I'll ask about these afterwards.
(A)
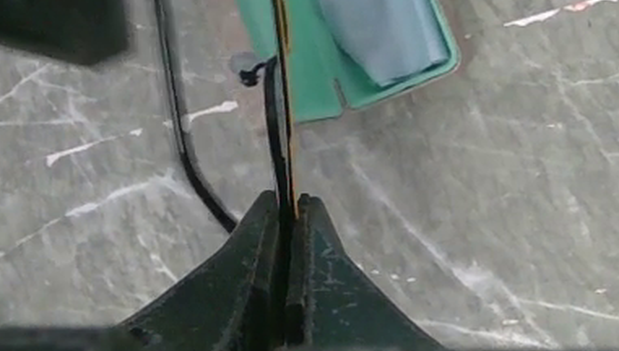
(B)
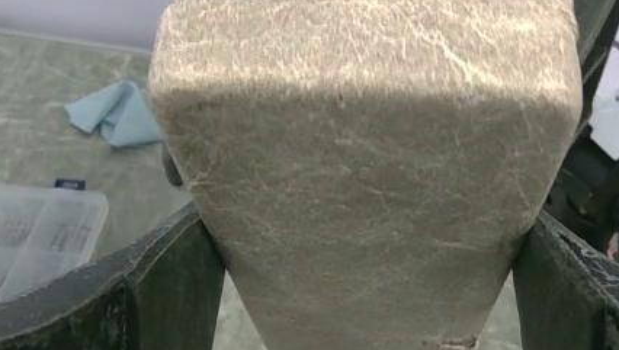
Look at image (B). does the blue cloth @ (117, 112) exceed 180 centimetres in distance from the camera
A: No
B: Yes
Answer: A
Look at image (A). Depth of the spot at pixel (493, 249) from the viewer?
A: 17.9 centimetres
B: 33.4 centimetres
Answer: B
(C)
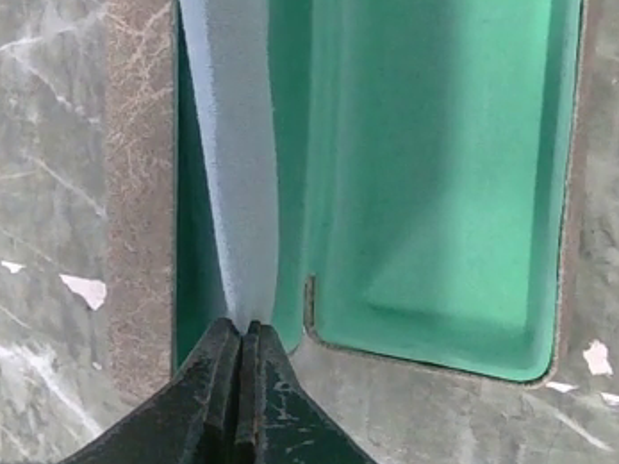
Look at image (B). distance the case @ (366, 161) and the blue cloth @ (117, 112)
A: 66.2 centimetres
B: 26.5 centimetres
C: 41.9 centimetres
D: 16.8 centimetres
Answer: A
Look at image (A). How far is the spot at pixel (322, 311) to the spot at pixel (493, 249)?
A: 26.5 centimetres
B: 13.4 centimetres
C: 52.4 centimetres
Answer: A
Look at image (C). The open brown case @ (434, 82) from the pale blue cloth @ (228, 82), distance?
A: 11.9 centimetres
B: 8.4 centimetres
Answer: B
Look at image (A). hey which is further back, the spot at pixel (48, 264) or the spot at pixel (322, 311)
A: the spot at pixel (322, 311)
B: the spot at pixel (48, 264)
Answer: B
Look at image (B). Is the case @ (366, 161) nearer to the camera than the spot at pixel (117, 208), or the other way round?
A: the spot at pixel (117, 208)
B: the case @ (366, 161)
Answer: B
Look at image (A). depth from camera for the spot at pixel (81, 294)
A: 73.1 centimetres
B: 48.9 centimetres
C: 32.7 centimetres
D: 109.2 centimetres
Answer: B
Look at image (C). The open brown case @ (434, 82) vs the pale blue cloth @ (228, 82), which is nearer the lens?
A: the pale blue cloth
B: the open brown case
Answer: A
